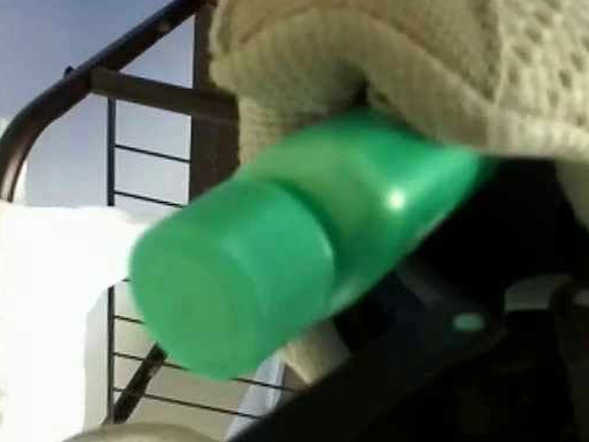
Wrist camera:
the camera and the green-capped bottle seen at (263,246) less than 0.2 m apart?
yes
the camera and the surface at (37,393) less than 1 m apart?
yes
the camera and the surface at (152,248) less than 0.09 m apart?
no
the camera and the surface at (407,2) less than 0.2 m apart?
yes
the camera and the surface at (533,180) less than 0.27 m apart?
yes
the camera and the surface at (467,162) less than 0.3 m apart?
yes
